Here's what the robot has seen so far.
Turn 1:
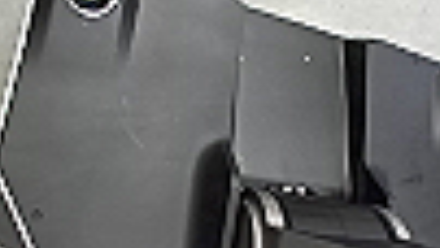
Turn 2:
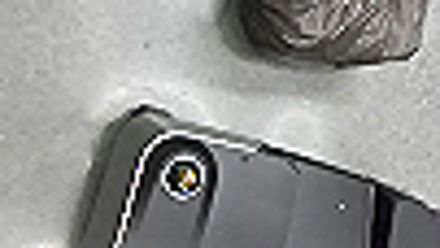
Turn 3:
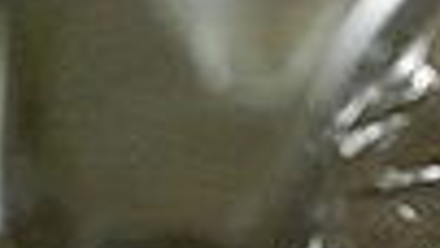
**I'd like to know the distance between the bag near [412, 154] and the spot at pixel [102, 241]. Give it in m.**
0.091 m

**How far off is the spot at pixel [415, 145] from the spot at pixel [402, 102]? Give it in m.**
0.013 m

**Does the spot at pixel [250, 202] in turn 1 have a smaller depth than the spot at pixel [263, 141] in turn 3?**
nope

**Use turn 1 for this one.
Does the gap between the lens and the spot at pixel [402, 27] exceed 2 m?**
nope

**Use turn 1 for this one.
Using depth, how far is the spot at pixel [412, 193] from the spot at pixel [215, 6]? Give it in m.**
0.366 m

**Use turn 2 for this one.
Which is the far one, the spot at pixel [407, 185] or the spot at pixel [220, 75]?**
the spot at pixel [407, 185]

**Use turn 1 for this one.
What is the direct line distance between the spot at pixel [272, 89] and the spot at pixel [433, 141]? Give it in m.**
0.258 m

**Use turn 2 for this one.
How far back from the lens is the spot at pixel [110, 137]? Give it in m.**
0.760 m

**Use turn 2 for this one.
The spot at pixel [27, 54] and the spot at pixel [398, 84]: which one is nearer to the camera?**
the spot at pixel [27, 54]

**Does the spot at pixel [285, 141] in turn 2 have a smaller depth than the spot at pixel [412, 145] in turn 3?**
nope

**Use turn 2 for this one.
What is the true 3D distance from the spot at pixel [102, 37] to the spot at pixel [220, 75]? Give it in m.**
0.235 m

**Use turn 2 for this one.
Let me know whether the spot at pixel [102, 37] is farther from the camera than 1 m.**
nope

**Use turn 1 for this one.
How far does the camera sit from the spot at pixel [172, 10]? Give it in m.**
0.459 m

